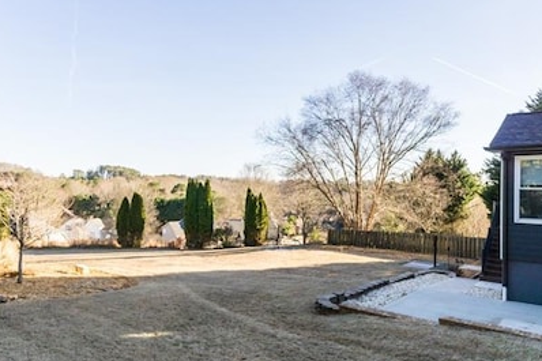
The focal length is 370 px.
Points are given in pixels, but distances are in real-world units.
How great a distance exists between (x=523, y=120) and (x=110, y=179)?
38609 millimetres

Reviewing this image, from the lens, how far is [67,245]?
70.6ft

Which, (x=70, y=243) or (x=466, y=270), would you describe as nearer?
(x=466, y=270)

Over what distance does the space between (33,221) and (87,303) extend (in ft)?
18.5

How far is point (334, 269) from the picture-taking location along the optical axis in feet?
40.1

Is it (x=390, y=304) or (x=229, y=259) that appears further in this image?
(x=229, y=259)

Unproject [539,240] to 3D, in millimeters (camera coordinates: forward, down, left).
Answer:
(7556, 1290, -5807)

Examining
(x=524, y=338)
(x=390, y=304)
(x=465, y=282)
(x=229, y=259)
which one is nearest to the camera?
(x=524, y=338)

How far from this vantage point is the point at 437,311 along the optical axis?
687cm

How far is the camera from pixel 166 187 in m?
39.5

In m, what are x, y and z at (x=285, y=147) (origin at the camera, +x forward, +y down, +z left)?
(22.16, -1.89, -0.92)

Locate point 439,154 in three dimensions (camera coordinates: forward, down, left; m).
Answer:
(20.33, -1.43, -9.46)

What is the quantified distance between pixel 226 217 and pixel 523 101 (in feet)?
76.4

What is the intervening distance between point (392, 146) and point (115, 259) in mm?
14916

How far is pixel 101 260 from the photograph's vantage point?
15.1 meters

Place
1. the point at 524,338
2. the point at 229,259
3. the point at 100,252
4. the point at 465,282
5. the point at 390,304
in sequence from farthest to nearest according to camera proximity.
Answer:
the point at 100,252
the point at 229,259
the point at 465,282
the point at 390,304
the point at 524,338

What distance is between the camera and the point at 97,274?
36.6ft

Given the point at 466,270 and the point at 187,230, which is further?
the point at 187,230

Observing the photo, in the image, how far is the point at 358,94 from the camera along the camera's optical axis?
2065 centimetres

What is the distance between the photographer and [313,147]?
21.5m

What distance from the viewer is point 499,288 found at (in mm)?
8975

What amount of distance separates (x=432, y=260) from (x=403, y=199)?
5778mm

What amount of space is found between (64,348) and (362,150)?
17.9 m
